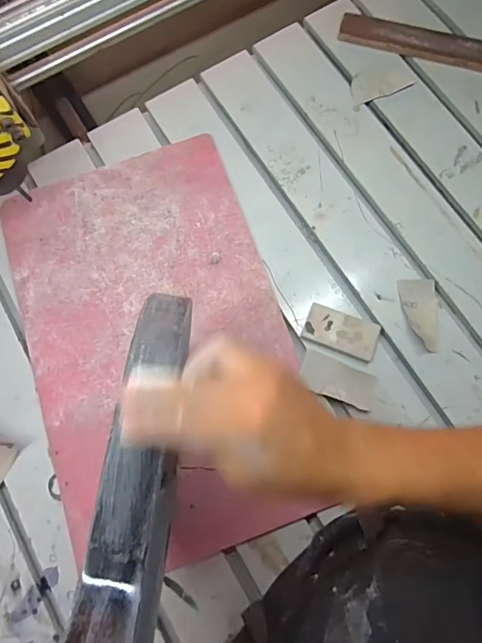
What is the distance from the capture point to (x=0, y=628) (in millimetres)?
565

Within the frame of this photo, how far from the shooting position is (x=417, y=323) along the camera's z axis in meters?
0.595

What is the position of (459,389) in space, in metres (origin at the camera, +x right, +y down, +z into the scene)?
(0.288, 0.086, 0.585)

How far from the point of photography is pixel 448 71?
2.120 feet

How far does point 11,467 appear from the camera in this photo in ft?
1.936

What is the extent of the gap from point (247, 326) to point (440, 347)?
26.3cm

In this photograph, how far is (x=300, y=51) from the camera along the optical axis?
0.675 m

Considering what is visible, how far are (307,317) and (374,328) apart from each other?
0.295 feet

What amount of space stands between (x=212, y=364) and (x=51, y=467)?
384 mm

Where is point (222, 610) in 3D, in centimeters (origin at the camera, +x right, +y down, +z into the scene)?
(-2.0, 33.2, 55.6)

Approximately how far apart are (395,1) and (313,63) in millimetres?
180

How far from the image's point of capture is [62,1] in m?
0.473

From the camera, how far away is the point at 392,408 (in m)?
0.584

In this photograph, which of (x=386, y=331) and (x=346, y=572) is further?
(x=386, y=331)

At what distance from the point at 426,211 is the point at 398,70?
243mm

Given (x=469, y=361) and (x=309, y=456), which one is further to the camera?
(x=469, y=361)

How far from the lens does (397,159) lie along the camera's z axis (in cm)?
63.5

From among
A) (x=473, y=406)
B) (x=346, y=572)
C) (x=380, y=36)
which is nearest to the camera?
(x=346, y=572)

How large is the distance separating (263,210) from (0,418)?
1.471 feet

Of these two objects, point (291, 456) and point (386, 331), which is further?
point (386, 331)

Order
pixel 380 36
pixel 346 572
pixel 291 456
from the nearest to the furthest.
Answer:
1. pixel 291 456
2. pixel 346 572
3. pixel 380 36

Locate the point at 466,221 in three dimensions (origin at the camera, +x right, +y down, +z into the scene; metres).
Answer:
(0.330, -0.147, 0.622)

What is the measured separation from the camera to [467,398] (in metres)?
0.581
